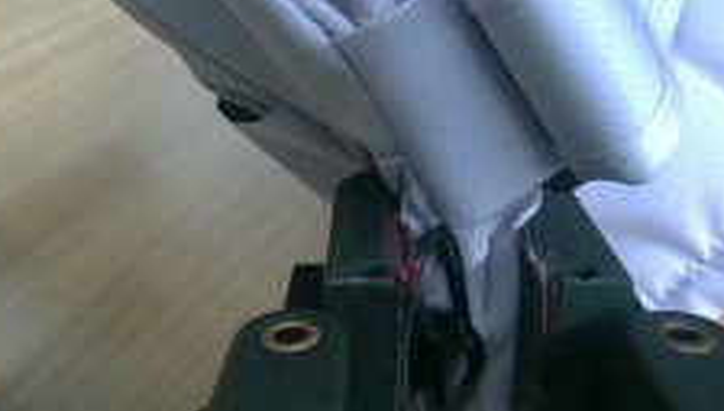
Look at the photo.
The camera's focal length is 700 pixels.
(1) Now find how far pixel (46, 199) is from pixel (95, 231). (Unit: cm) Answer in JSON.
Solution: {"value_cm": 1.9}
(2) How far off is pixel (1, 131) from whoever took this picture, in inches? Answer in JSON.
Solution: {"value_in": 9.2}
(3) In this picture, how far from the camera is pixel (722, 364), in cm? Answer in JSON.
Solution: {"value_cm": 6.7}
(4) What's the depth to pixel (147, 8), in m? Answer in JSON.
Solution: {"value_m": 0.092}
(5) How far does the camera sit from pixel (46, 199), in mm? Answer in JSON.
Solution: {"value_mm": 228}
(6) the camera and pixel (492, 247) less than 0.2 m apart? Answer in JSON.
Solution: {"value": true}
